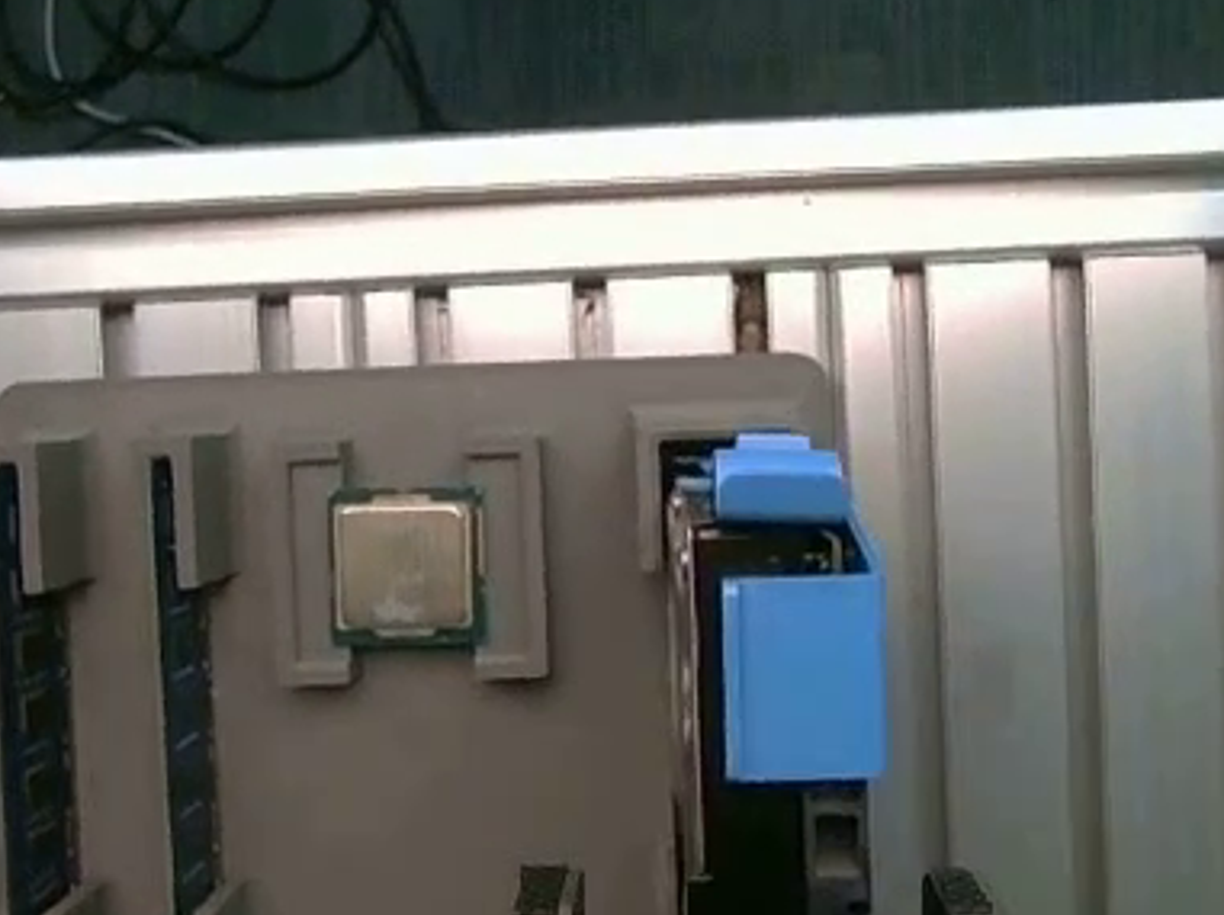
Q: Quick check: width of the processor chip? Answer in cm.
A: 3.5
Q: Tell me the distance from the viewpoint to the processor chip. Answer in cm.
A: 30.0
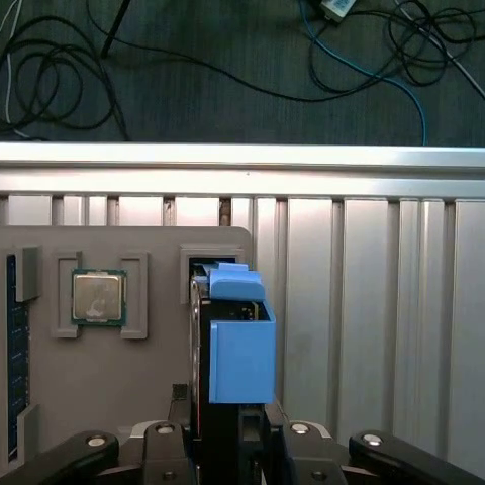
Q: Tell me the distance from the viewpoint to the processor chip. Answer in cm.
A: 26.4
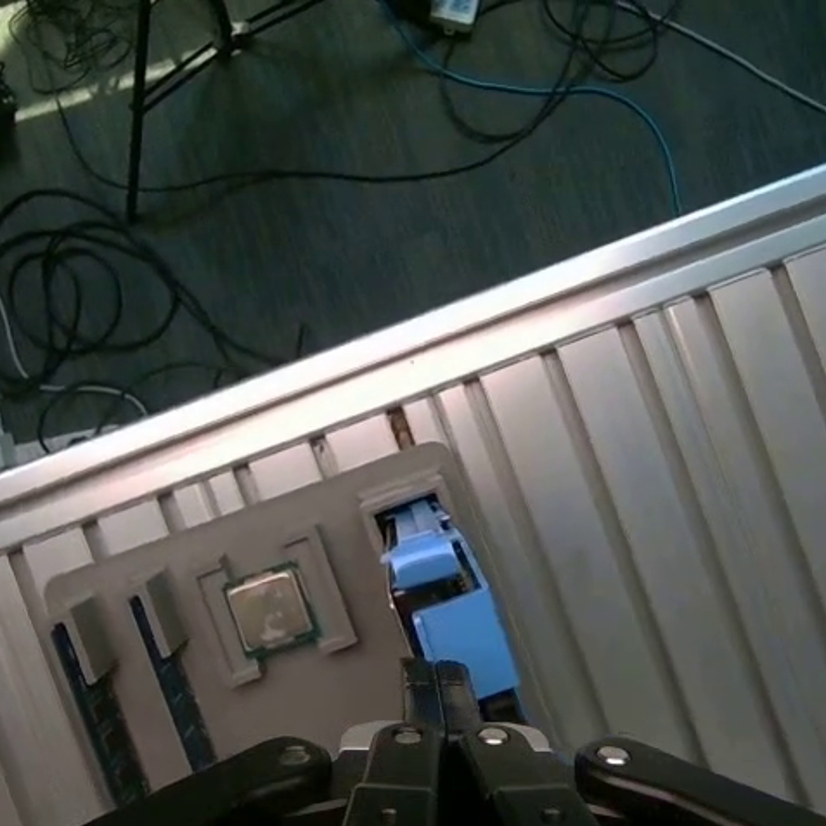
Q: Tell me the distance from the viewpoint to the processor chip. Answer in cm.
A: 31.3
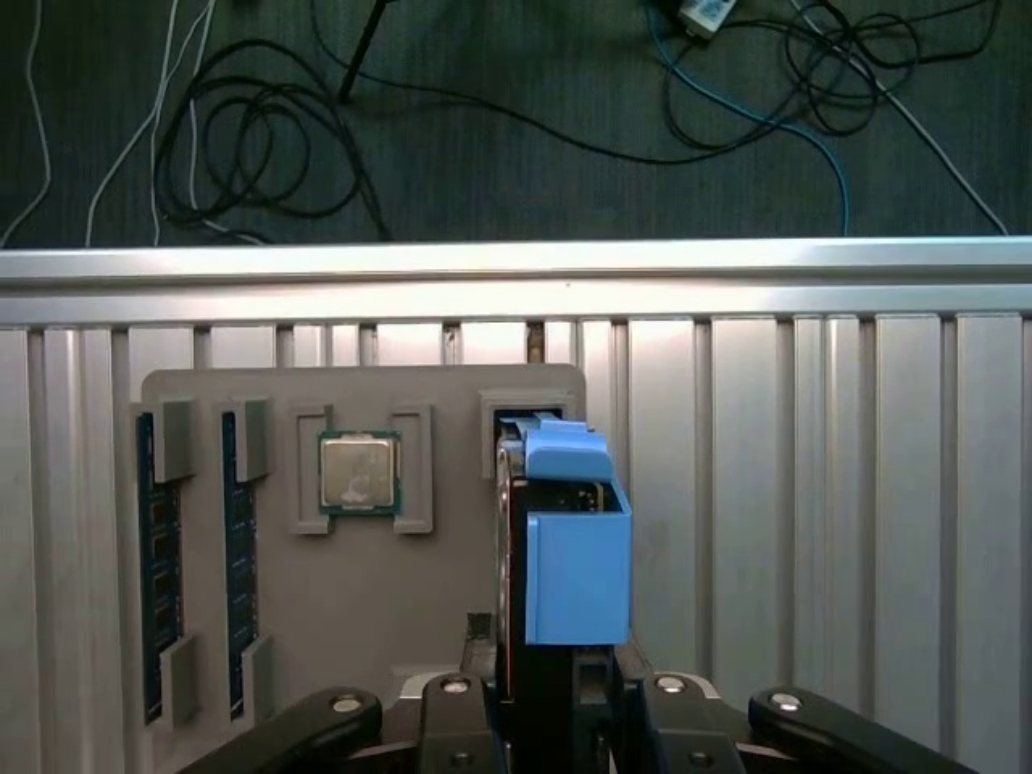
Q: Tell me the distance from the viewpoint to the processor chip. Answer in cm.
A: 28.6
